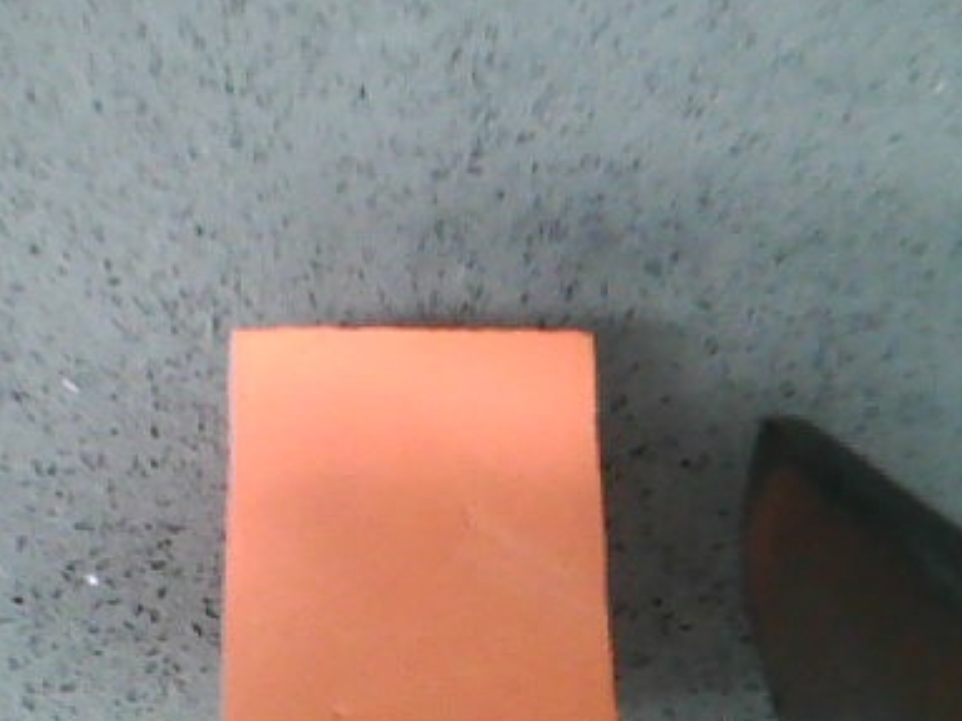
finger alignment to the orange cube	right 0.7 centimetres and down 5.2 centimetres
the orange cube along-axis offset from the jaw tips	5.6 centimetres
